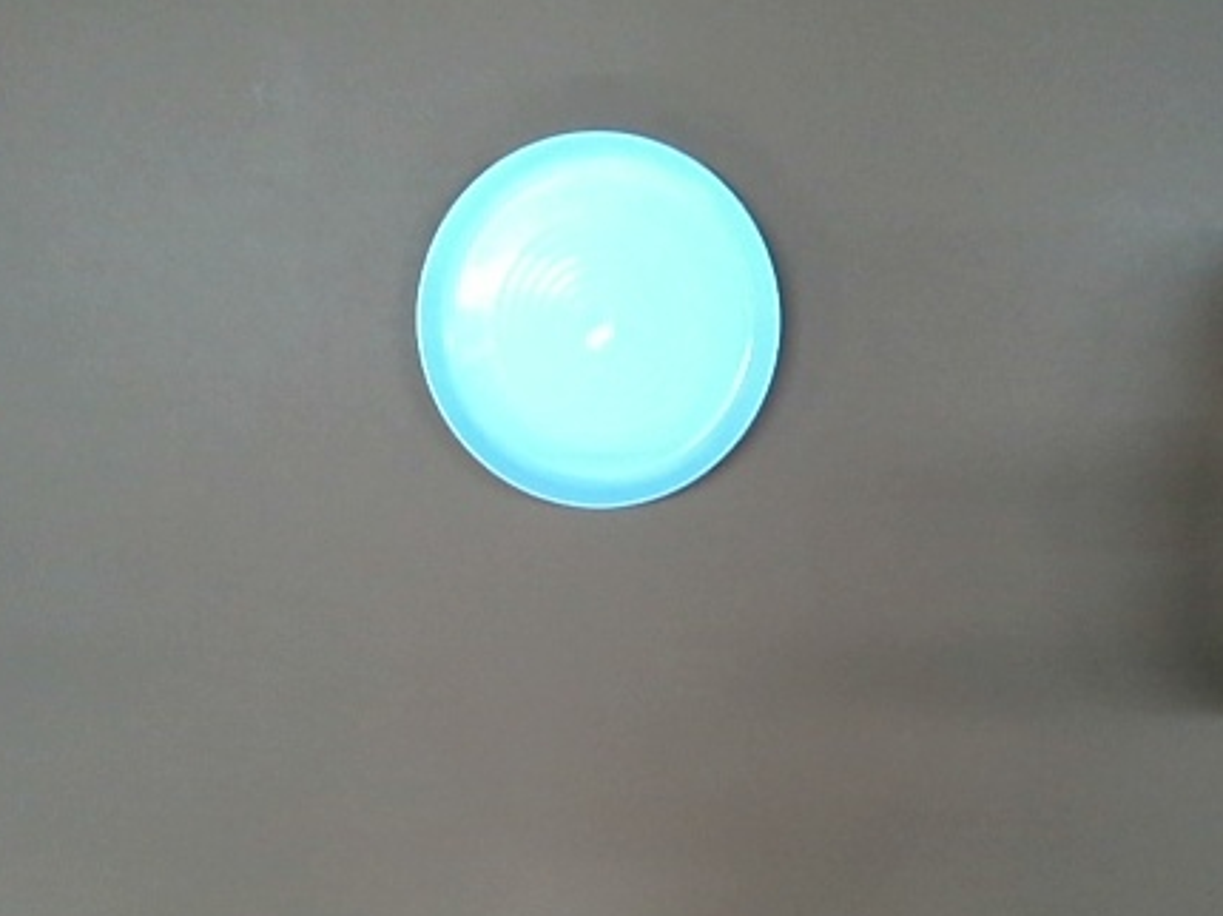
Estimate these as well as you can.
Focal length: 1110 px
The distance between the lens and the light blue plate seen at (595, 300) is 56.6cm.
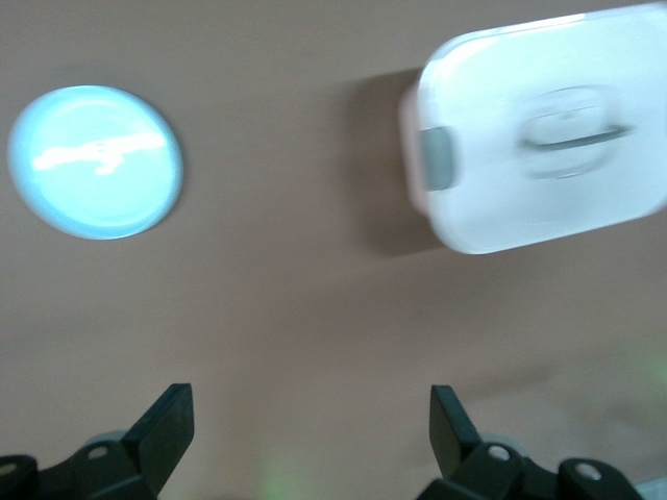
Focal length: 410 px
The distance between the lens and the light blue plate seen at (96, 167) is 50.4cm.
